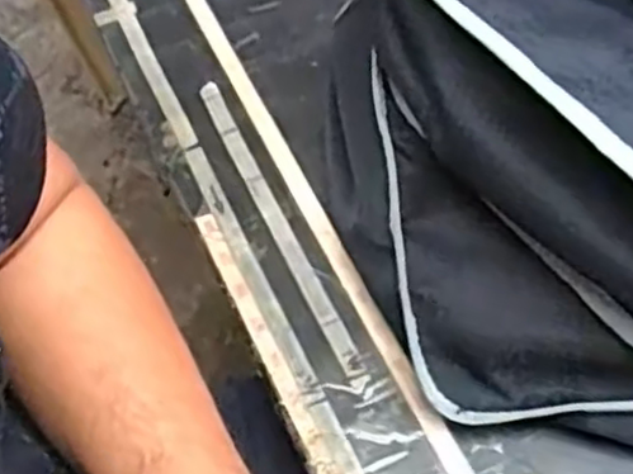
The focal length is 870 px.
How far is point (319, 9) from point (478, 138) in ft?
0.892

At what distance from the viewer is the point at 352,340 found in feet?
1.689

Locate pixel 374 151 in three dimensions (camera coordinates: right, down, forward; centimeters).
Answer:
(3.3, -4.9, 49.8)

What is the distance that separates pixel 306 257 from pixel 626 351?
0.653ft

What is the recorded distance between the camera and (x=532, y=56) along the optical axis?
37.8 cm

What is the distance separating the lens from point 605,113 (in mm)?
361

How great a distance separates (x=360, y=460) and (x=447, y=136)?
0.182 meters

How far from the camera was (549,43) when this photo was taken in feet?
1.267

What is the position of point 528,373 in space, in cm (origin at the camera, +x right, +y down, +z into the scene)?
(11.2, 7.2, 45.6)

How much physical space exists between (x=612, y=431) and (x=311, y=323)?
17.9cm

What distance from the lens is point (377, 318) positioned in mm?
518

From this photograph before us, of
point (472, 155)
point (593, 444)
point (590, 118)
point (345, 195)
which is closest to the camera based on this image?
point (590, 118)

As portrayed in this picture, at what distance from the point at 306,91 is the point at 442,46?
0.197 meters

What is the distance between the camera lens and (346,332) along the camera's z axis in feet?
1.695

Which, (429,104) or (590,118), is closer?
(590,118)

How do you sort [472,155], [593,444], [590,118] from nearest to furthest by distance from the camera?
[590,118] → [472,155] → [593,444]

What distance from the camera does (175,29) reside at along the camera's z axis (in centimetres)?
64.6

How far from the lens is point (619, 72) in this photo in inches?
14.96

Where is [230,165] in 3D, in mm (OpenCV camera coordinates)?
(-57, -47, 582)

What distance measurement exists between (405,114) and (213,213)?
0.476ft

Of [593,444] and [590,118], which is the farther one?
[593,444]

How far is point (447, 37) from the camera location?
0.408 m

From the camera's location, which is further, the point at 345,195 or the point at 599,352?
the point at 345,195
